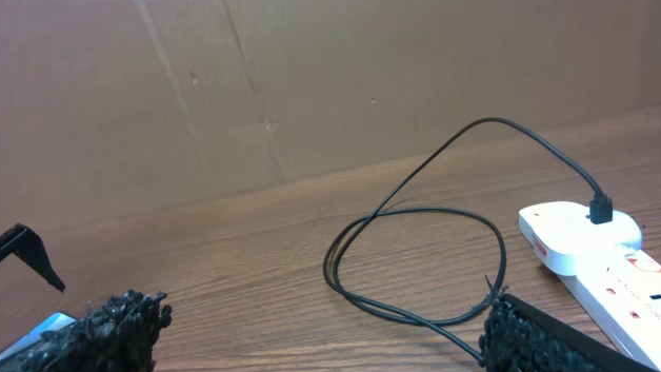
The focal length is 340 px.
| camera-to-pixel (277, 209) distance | 0.57 m |
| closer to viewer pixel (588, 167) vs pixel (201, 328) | Pixel (201, 328) |
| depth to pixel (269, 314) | 0.36 m |
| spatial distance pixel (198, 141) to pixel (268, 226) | 0.24 m |
